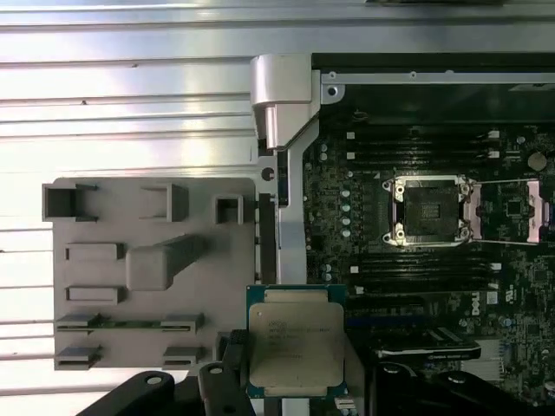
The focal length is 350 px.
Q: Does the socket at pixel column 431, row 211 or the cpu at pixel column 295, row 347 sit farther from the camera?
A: The socket
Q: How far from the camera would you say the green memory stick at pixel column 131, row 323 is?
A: 36.7 cm
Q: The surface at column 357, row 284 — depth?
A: 36.4 cm
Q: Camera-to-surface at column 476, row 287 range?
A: 36.4 cm
